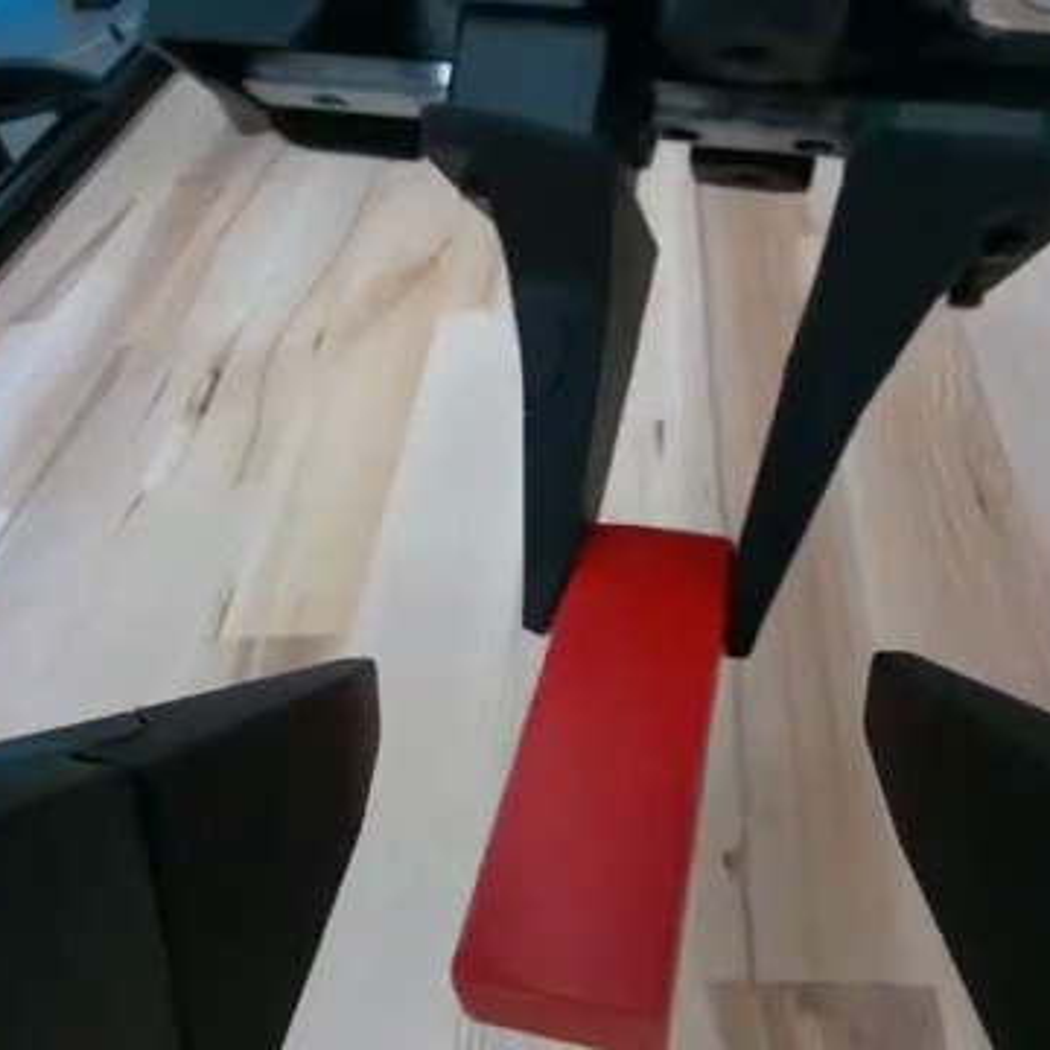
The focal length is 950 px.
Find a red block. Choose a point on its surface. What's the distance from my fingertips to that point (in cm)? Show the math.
Where the fingertips would meet: pixel (619, 700), depth: about 11.0 cm
Red block: pixel (564, 972), depth: about 10.6 cm
Ahead = object depth - fingertip depth = 10.6 - 11.0 = -0.4 cm
Right of the fingertips: about -0.6 cm
Down from the fingertips: about 3.0 cm
Straight-line distance = sqrt(ahead^2 + right^2 + down^2) = sqrt((-0.4)^2 + (-0.6)^2 + 3.0^2) = 3.1 cm
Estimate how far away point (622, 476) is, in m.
0.278
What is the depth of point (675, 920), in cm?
11.0
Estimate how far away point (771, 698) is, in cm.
21.8
